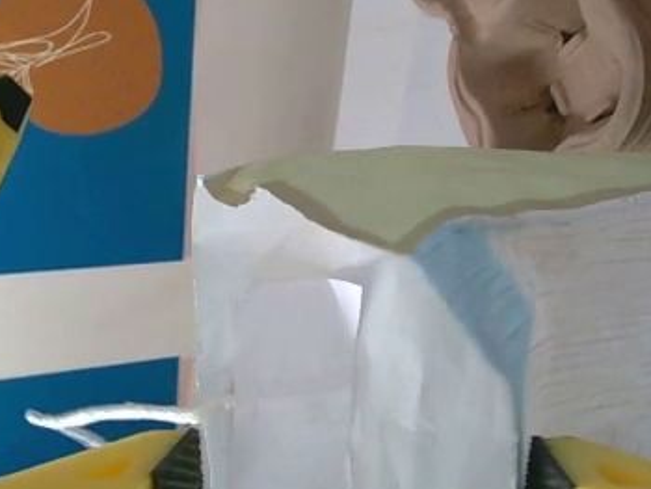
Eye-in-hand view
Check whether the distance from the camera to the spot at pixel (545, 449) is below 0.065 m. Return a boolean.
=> false
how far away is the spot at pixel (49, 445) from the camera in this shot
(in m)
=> approximately 0.847 m
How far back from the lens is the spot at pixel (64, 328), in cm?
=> approximately 79.0 cm
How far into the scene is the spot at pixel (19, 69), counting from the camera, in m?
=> approximately 0.665 m
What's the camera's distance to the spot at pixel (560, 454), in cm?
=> approximately 8.4 cm
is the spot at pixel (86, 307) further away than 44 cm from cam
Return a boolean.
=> true
